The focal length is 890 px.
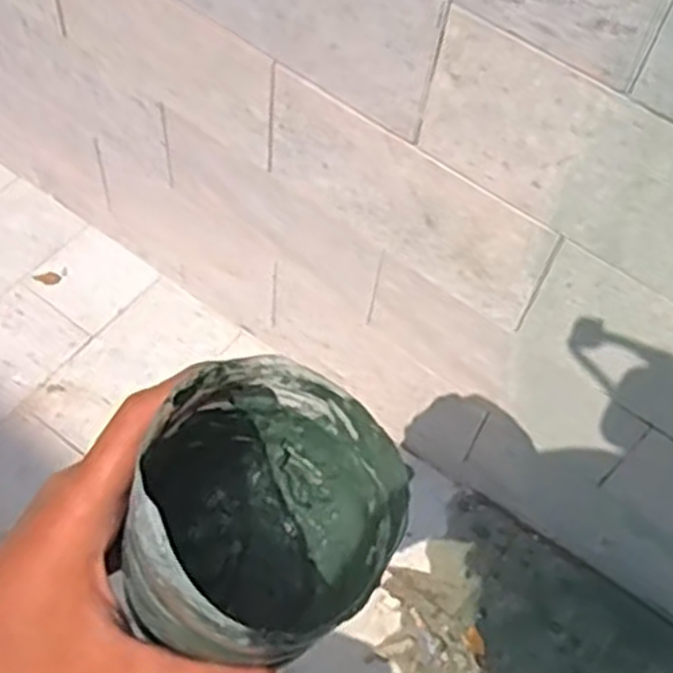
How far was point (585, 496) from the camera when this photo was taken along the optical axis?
64.9 centimetres

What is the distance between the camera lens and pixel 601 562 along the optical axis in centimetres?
69.2

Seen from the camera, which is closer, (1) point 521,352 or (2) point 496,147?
(2) point 496,147

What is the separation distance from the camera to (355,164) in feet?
1.786

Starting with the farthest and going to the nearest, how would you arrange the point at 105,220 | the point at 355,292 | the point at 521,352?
the point at 105,220
the point at 355,292
the point at 521,352

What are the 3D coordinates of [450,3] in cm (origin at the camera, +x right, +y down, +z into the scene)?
(5.4, -15.7, 41.3)

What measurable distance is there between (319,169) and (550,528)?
34.6 centimetres

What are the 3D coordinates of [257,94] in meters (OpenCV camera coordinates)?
(-0.051, -0.154, 0.561)

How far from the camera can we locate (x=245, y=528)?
1.110 feet

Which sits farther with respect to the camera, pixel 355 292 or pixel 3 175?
pixel 3 175

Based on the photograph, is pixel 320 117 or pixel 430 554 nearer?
pixel 320 117

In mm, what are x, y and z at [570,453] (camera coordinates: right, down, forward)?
(162, 81, 620)

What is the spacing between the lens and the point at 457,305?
58.2 cm

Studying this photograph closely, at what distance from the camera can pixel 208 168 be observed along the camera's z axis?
0.669 m

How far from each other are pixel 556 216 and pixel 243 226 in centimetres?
30.4

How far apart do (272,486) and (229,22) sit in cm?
31.0

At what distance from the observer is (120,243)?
86.3 cm

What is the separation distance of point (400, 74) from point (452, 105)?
0.107 feet

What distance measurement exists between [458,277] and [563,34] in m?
0.198

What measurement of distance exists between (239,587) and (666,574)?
16.78 inches

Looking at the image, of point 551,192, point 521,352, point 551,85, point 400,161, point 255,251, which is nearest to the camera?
point 551,85

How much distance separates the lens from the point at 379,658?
26.62 inches

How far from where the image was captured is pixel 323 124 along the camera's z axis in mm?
539
